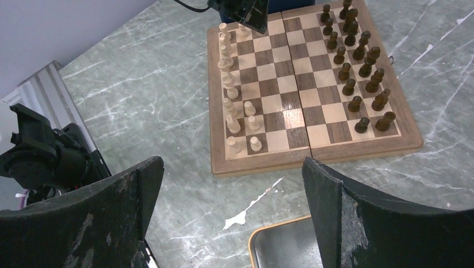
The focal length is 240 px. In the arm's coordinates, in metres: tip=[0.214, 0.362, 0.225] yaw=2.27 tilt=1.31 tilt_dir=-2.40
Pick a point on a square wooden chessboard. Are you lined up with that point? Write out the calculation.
Square wooden chessboard: at (283, 71)
Where the gripper would land, going straight down: (265, 209)
Offset right in the image ≈ 0.042 m
Offset up in the image ≈ 0.212 m
Image right, in the arm's axes = (cos(yaw), sin(yaw)) = (cos(2.27), sin(2.27)) = (-0.644, 0.765)
Image up, in the arm's axes = (-sin(yaw), cos(yaw)) = (-0.765, -0.644)
Move = offset right × image right + offset up × image up = 0.042 × (-0.644, 0.765) + 0.212 × (-0.765, -0.644) = (-0.189, -0.104) m
Target = tip + move = (0.214, 0.362) + (-0.189, -0.104) = (0.025, 0.258) m
Length of the move = √((-0.189)² + (-0.104)²) = 0.216 m
Lined up (within 0.02 m)? 0.216 ≥ 0.02, so no
